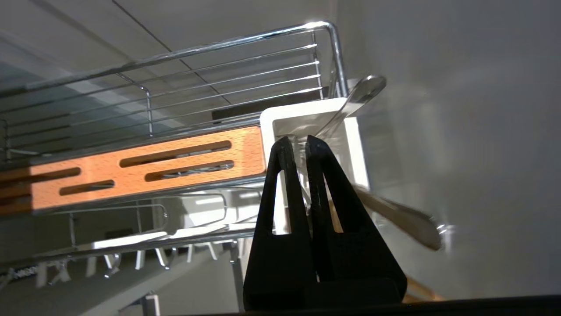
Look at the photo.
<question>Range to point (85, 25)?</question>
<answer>Close to 32.9 centimetres.</answer>
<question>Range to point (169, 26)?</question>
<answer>Close to 36.4 centimetres.</answer>
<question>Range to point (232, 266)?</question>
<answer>Close to 69.7 centimetres.</answer>
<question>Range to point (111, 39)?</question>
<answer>Close to 36.3 centimetres.</answer>
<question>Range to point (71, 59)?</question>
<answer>Close to 31.9 centimetres.</answer>
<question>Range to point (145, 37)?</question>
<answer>Close to 37.5 centimetres.</answer>
